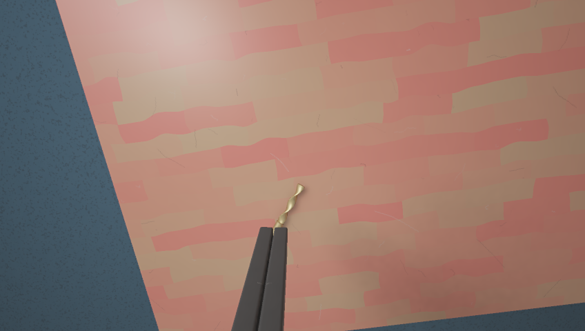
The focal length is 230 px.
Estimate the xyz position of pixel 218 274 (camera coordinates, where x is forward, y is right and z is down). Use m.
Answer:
(0.257, -0.081, 0.120)

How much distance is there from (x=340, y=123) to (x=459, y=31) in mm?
129

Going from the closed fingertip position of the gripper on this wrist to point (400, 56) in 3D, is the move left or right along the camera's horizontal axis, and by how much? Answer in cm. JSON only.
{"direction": "right", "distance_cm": 10.8}

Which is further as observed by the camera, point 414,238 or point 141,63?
point 414,238

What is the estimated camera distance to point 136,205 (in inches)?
9.54

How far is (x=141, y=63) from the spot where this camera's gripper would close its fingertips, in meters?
0.205

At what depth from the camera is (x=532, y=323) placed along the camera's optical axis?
3.348ft

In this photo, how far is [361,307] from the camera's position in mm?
263

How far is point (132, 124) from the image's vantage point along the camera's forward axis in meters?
0.226

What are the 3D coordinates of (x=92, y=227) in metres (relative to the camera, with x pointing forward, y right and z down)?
(0.957, -0.817, 0.255)

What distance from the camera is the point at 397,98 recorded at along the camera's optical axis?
0.717 feet

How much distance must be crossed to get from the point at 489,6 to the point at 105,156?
1.245 ft

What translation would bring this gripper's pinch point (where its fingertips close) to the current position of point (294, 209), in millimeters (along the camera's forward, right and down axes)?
(111, 13, 4)

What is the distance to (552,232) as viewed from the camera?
0.796 feet

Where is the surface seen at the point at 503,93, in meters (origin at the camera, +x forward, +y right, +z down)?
(0.217, 0.196, -0.067)

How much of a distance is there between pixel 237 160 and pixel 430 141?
0.188m

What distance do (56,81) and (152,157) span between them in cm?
98.7

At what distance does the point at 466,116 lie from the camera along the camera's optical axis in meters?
0.221

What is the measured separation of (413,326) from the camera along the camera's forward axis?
1.031 meters

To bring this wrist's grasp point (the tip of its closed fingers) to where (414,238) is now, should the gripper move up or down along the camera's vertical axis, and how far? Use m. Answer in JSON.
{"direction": "down", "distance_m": 0.036}

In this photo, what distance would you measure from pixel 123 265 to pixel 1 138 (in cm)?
66.3

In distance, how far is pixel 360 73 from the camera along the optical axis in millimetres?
215

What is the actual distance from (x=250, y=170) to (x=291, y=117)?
2.61 inches
